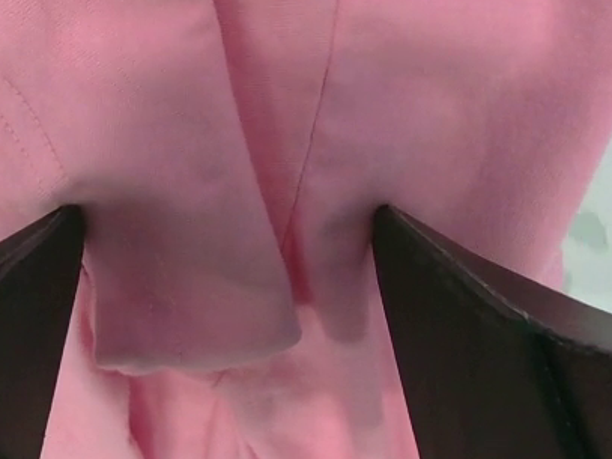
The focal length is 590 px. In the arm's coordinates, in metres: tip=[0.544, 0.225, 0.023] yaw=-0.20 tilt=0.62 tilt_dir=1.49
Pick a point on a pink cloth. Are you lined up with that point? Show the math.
Pink cloth: at (230, 15)
Going straight down, the gripper lands at: (226, 220)
Offset right in the image ~ 0.002 m
Offset up in the image ~ 0.050 m
Image right, in the arm's axes = (cos(yaw), sin(yaw)) = (cos(-0.20), sin(-0.20)) = (0.980, -0.199)
Image up, in the arm's axes = (-sin(yaw), cos(yaw)) = (0.199, 0.980)
Move = offset right * image right + offset up * image up = 0.002 * (0.980, -0.199) + 0.050 * (0.199, 0.980) = (0.012, 0.049) m
Target = tip + move = (0.544, 0.225) + (0.012, 0.049) = (0.556, 0.274) m
Distance to move = sqrt(0.012**2 + 0.049**2) = 0.050 m
Lined up (within 0.02 m)? 0.050 >= 0.02, so no
